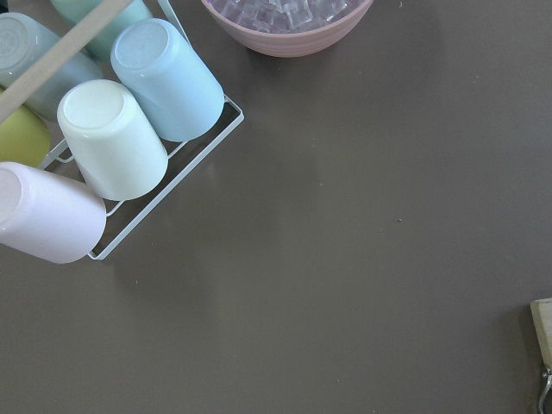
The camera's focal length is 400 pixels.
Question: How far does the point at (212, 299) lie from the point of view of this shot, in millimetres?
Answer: Roughly 416 millimetres.

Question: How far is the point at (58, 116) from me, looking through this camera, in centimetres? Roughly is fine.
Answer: Depth: 29 centimetres.

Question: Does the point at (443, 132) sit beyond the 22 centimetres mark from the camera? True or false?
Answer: true

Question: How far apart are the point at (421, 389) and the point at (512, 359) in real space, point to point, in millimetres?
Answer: I'd say 93 millimetres.

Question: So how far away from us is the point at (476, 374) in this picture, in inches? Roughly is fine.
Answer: The point at (476, 374) sits about 15 inches away.

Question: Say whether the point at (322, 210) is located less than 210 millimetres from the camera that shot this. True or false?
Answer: false

